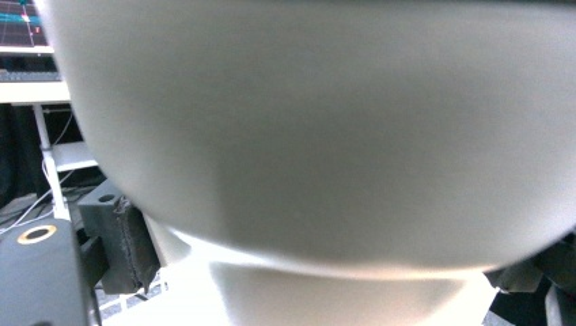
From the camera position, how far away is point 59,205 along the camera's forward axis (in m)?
1.596

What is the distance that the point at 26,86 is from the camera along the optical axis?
1317 mm

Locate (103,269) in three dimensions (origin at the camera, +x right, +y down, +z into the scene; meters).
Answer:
(-0.049, 0.028, 0.078)

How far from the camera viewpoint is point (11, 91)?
1.214 meters

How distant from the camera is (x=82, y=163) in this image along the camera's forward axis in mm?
1651

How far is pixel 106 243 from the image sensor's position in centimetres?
7.8

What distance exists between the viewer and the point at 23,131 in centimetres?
162.9

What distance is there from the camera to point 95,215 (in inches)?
2.98

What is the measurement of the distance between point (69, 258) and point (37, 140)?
2.136 metres

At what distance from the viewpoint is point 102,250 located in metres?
0.078

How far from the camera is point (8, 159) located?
1.613 m

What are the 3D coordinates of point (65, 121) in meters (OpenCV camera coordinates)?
(-1.318, -0.248, 1.733)

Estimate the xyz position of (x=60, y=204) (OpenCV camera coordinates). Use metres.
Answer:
(-1.244, 0.225, 1.596)
